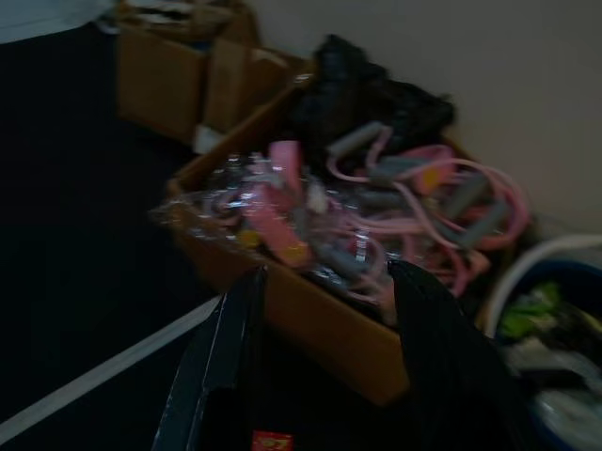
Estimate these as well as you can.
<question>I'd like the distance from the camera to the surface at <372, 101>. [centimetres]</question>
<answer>71.7cm.</answer>
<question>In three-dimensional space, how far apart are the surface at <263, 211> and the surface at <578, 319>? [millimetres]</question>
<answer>518mm.</answer>
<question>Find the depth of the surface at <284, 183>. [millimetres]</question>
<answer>603mm.</answer>
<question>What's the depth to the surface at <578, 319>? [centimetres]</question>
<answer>60.2cm.</answer>
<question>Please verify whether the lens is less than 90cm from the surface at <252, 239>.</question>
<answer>Yep.</answer>
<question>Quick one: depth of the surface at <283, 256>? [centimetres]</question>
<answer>56.1cm.</answer>
